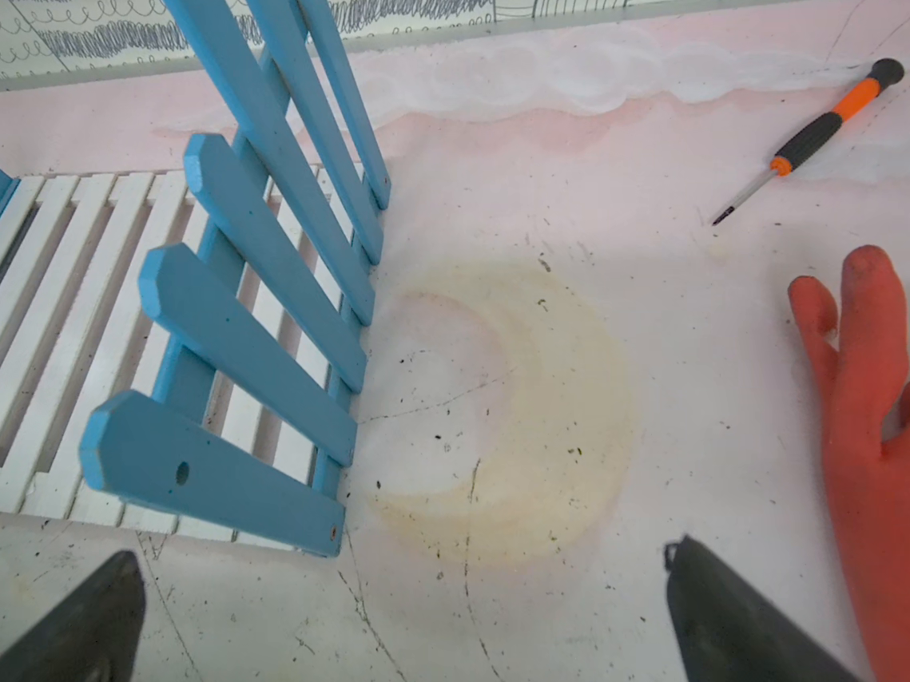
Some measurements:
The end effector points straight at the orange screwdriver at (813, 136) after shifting 8.9 inches to the right and 0.7 inches up.
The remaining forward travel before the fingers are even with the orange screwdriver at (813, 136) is 9.3 inches.
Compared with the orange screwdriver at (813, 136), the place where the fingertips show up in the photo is lower.
